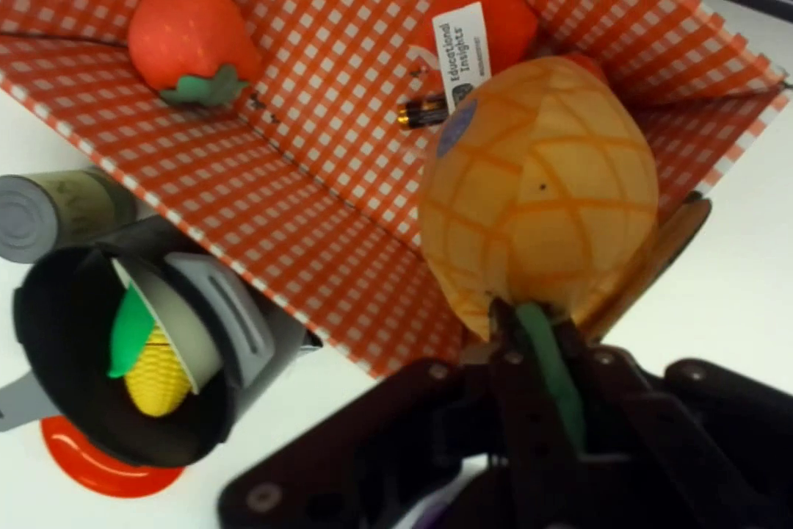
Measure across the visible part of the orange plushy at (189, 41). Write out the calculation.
True span: about 5.4 cm
Edge pixels: (128, 47), (248, 36)
Span in pixels = sqrt((248 - 128)^2 + (47 - 36)^2) = 121 px
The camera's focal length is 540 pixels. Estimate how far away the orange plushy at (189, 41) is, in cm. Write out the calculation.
Depth = focal length * true span / span in pixels = 540 * 5.4 / 121 = 24.1 cm
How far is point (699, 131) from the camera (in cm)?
21.1
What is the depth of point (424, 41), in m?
0.270
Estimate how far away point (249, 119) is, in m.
0.295
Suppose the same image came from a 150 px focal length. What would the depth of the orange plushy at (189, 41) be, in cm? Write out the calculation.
Depth = focal length * true span / span in pixels = 150 * 5.4 / 121 = 6.7 cm
